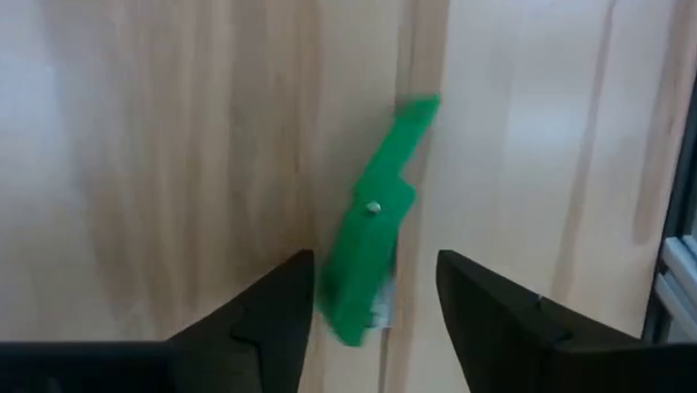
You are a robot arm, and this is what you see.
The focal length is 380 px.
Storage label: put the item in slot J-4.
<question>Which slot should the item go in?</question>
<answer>J-4</answer>
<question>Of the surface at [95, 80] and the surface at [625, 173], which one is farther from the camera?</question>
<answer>The more distant is the surface at [625, 173].</answer>
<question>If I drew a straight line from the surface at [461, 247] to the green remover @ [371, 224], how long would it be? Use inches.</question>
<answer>~1.8 inches</answer>
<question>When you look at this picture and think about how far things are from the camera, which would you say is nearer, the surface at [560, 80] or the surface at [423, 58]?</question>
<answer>Going with the surface at [423, 58].</answer>
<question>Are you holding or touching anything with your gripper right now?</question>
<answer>No, the gripper is open and isn't holding anything.</answer>
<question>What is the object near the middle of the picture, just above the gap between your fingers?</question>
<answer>a green staple remover</answer>
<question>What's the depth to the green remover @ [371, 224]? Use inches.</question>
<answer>4.2 inches from the camera.</answer>
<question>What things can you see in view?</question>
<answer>a green staple remover, a wooden surface, black gripper fingers</answer>
